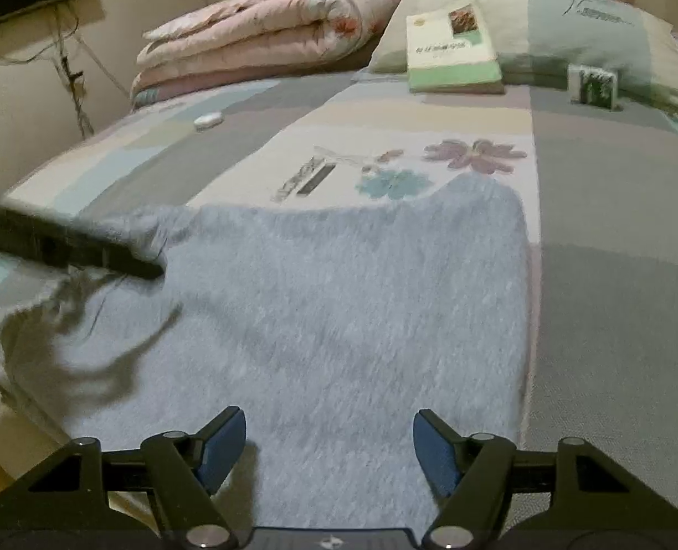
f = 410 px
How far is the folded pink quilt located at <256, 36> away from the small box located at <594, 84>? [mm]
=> 844 mm.
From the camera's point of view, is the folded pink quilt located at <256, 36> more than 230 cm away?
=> Nope.
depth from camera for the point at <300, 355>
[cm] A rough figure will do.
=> 20 cm.
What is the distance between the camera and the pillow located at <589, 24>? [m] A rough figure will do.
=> 0.56 m.
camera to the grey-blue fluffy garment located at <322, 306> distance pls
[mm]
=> 223 mm.
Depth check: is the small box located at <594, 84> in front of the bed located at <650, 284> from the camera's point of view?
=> Nope.
